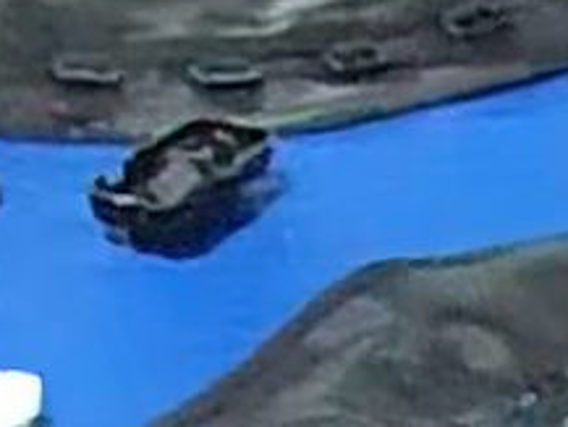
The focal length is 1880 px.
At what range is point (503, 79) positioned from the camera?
1.085 meters

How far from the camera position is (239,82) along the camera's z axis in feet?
3.588

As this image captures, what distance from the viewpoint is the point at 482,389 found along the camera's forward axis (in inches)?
29.81

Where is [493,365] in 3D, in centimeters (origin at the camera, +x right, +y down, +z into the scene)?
(8.5, 6.2, 77.2)

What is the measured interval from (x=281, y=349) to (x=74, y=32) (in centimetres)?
39.2

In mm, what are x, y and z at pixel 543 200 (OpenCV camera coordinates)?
(156, -8, 1152)

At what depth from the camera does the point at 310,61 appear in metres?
1.077

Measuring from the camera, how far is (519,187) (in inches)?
43.57

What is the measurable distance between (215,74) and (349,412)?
37.0 centimetres

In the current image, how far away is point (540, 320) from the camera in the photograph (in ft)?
2.584

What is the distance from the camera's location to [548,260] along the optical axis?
0.810 m

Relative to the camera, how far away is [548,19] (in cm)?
119.5

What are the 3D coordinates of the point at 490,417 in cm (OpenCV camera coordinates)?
(8.0, 8.0, 74.1)

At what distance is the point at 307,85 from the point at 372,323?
311 millimetres

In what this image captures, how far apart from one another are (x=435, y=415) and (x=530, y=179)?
0.397m

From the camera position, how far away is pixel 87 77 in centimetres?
108.4
